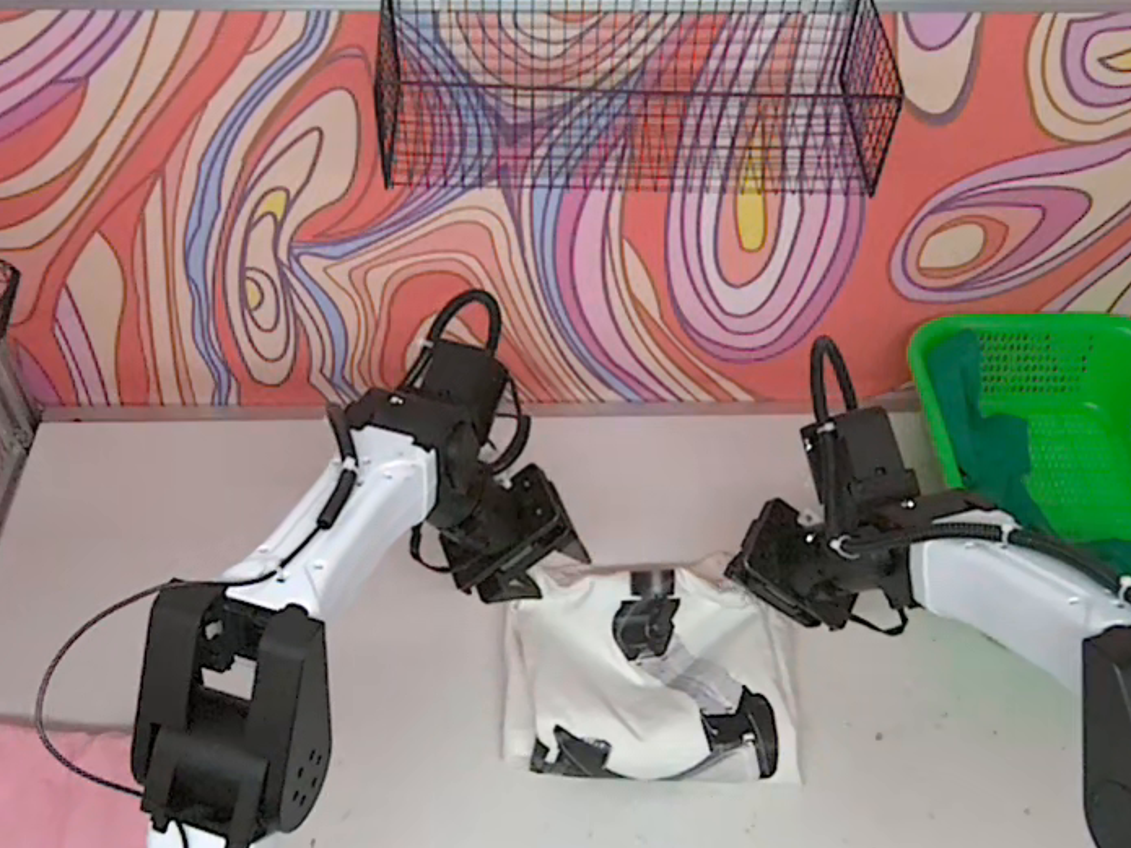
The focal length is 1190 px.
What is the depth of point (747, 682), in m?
0.980
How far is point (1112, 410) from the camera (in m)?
1.233
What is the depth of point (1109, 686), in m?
0.564
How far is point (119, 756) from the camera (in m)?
0.640
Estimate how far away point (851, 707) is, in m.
1.026
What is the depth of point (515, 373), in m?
1.261
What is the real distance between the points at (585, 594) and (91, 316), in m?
0.584
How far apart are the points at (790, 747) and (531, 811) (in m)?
0.212
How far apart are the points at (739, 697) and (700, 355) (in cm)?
42.2
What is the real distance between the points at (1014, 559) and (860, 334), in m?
0.565
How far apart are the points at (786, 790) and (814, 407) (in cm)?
31.6
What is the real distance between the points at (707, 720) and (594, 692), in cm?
9.4
